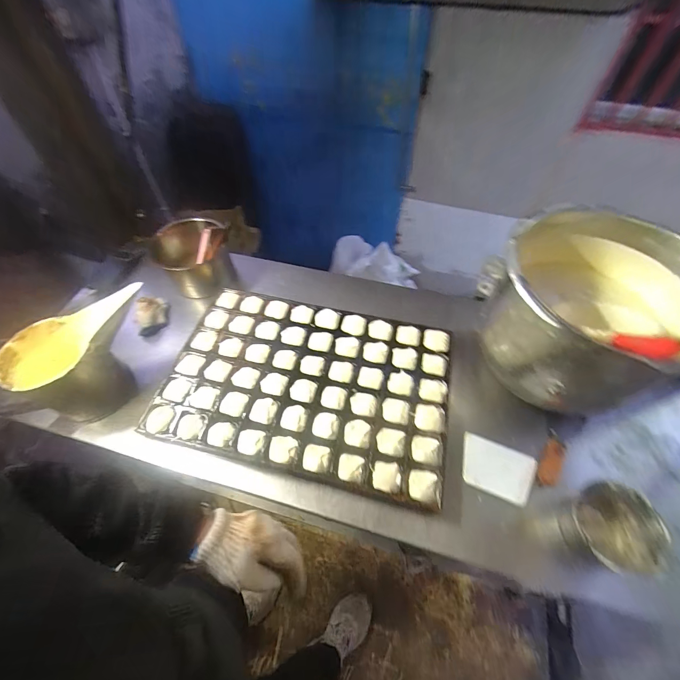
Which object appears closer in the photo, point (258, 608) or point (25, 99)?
point (25, 99)

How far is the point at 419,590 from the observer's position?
1.110 metres

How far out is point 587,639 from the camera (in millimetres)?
1117

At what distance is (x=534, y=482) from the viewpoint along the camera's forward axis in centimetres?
62.8

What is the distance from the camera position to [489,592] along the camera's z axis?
1.127 metres

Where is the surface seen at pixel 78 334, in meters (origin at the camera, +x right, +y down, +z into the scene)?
(-0.516, -0.010, 0.658)

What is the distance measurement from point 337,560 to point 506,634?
0.570 meters

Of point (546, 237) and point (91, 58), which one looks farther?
point (91, 58)

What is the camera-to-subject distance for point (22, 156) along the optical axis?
33.14 inches

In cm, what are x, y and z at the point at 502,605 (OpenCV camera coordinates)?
(53.6, 87.6, 110.2)

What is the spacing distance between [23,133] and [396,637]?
5.678ft

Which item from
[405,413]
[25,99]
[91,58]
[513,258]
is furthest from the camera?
[91,58]

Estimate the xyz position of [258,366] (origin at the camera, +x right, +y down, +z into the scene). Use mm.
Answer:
(-178, 58, 724)

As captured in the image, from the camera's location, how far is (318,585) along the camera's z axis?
3.751 ft

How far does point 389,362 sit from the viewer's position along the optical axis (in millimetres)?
736

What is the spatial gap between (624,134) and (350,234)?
1690 millimetres

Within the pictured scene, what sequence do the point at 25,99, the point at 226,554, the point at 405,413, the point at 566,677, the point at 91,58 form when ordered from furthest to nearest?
1. the point at 91,58
2. the point at 566,677
3. the point at 25,99
4. the point at 405,413
5. the point at 226,554

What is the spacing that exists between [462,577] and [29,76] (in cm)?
177.6

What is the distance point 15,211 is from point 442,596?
2382 mm

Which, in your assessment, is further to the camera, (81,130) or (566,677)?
(566,677)

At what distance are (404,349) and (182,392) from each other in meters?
0.480

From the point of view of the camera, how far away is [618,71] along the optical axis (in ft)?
5.031

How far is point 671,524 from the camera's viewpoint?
1.977 feet
